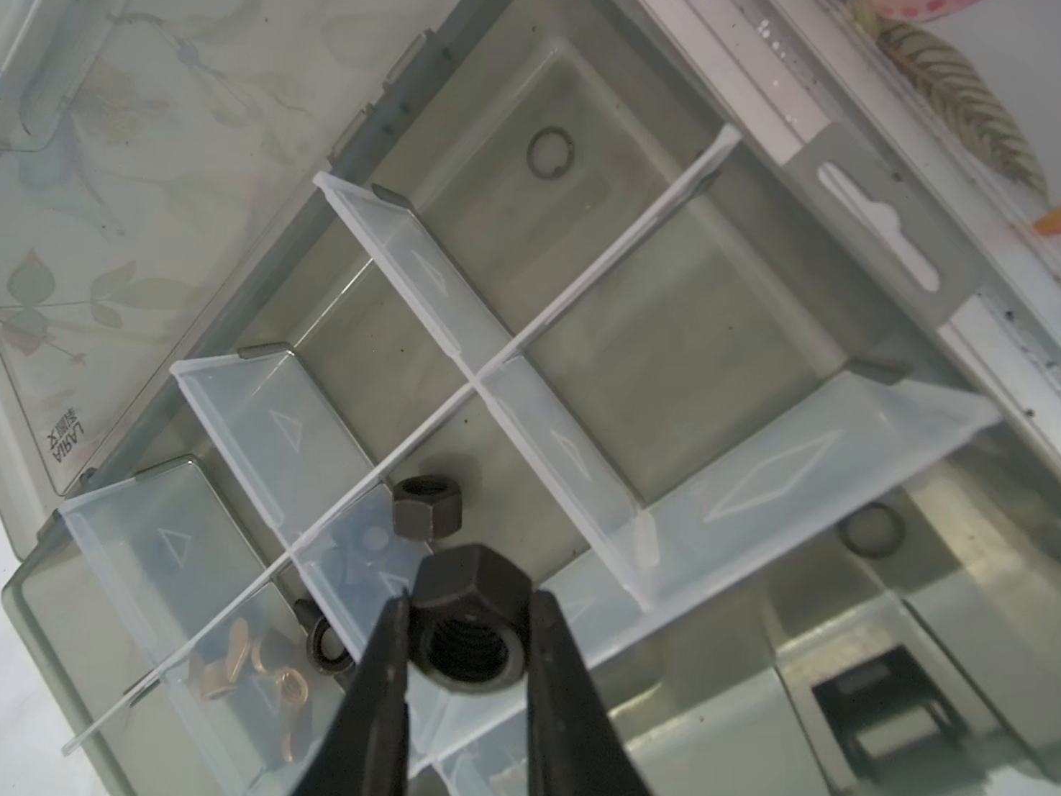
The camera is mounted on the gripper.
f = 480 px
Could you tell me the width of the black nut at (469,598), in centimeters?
The breadth of the black nut at (469,598) is about 2.1 cm.
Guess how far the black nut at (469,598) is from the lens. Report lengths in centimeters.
The camera is separated from the black nut at (469,598) by 8.4 cm.
